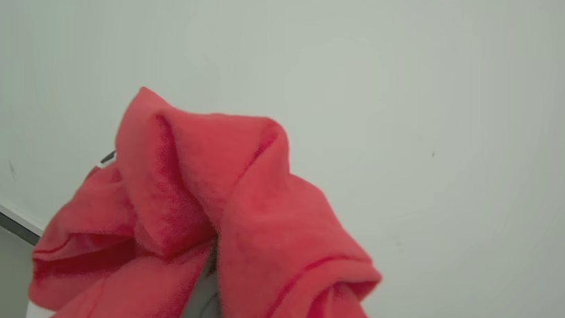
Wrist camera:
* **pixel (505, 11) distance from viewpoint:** 52 cm.
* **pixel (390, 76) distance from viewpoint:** 57 cm.
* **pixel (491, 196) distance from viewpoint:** 55 cm.
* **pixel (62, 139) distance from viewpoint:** 75 cm.
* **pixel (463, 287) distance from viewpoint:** 57 cm.
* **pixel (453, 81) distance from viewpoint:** 55 cm.
